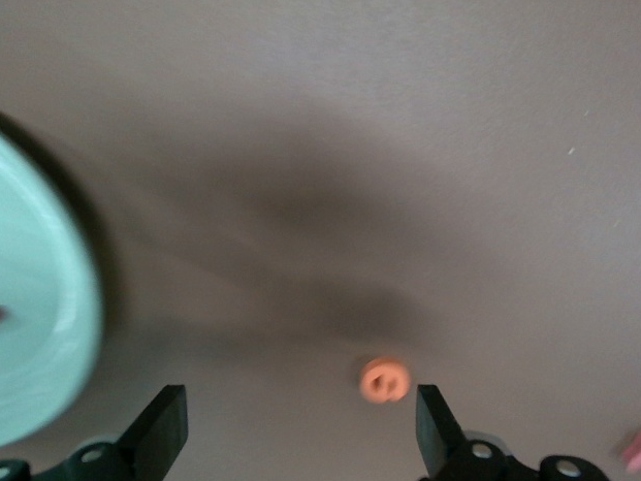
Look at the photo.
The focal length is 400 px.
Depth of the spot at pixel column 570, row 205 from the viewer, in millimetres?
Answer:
197 mm
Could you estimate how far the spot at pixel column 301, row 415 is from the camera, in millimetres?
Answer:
240 mm
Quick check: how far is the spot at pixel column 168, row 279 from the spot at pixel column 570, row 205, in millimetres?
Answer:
209 mm
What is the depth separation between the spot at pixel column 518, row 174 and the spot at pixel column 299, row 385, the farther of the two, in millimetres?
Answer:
41 mm
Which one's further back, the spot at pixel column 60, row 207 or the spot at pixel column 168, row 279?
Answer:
the spot at pixel column 168, row 279
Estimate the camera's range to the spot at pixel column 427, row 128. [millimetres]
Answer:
185 mm
